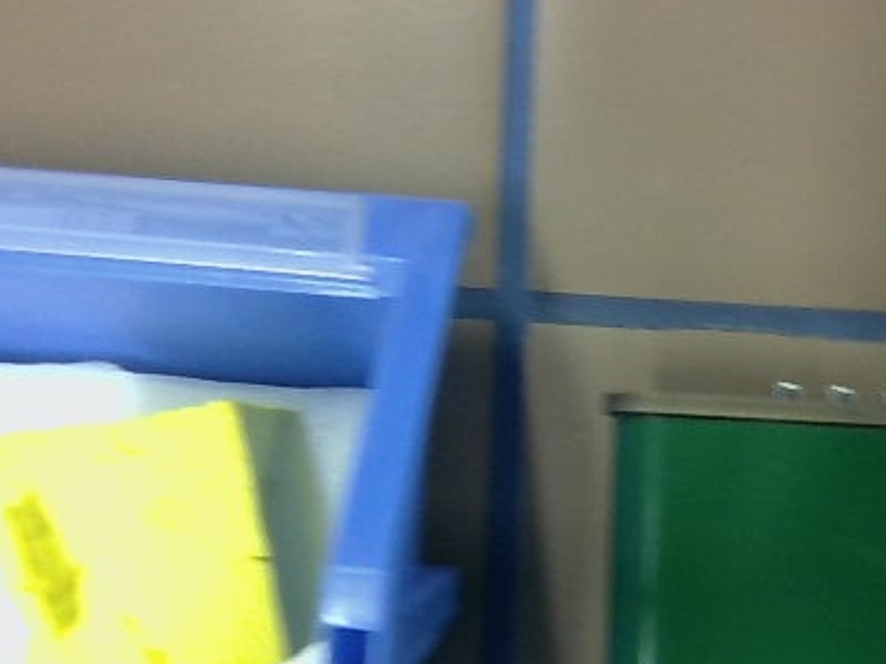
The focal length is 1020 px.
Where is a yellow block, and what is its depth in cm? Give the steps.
Location: (137, 550)
Endpoints: (10, 572), (266, 531)
Size in pixels = √((266 − 10)² + (572 − 531)²) = 259 px
Physical size ≈ 5.8 cm
Depth = focal length × physical size / size in pixels = 1020 × 5.8 / 259 = 22.8 cm
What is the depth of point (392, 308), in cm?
24.2
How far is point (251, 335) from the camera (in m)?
0.28
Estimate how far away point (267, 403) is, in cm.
29.0
